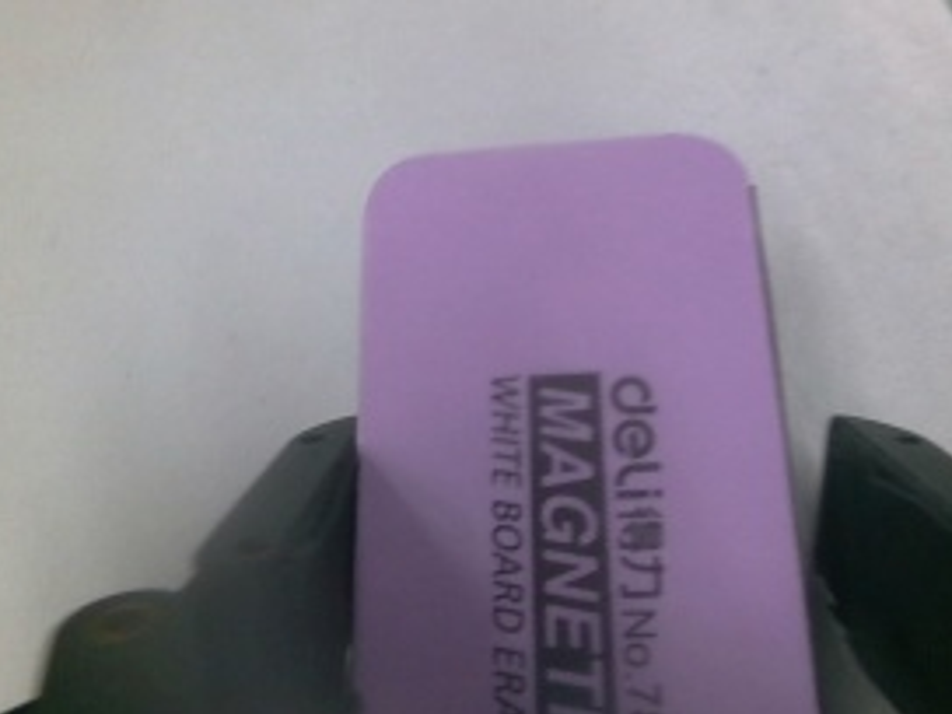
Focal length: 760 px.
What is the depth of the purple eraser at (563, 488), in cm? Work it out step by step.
True span ≈ 4.2 cm
Edge pixels: (362, 488), (785, 488)
Span in pixels = 785 - 362 = 423 px
Distance = focal length · true span / span in pixels = 760 · 4.2 / 423 = 7.5 cm
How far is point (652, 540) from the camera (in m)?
0.072
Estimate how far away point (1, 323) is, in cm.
13.5
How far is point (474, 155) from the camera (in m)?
0.088
